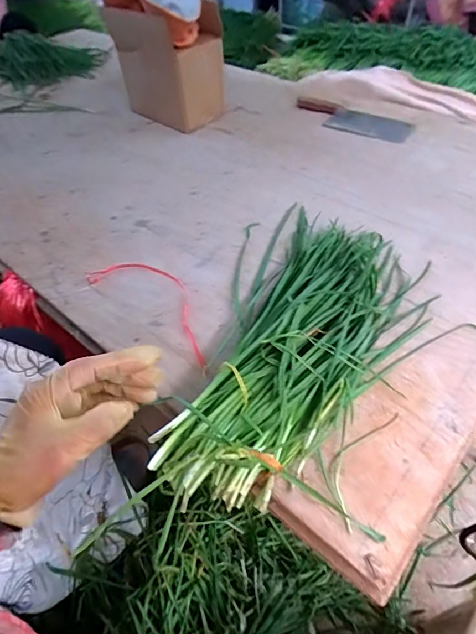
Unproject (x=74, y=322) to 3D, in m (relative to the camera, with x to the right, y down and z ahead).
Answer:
(-0.225, 0.007, 0.550)

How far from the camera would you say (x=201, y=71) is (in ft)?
2.798

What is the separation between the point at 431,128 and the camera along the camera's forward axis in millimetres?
845

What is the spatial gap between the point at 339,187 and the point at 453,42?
112.6 centimetres

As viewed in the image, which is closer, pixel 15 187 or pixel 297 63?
pixel 15 187

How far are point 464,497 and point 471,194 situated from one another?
0.547 m

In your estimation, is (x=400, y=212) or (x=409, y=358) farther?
(x=400, y=212)

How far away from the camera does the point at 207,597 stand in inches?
22.45

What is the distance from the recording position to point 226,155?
81.4cm

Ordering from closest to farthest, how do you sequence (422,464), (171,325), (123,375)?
1. (123,375)
2. (422,464)
3. (171,325)

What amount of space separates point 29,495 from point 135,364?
0.364 feet

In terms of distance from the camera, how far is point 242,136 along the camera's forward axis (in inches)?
34.61

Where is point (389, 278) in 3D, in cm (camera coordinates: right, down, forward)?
(21.4, -5.4, 56.3)

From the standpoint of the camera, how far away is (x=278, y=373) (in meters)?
0.415

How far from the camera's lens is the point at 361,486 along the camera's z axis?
389mm

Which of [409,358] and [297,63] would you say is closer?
[409,358]

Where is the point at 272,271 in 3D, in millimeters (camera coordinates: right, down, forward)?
(50, -66, 584)

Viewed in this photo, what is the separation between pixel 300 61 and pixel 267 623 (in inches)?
70.67

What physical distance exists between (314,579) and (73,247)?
662mm

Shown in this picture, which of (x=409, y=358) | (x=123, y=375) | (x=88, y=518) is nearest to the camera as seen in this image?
(x=123, y=375)

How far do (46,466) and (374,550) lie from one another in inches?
11.23

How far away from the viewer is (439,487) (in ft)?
1.265

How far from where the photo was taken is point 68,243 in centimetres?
65.8
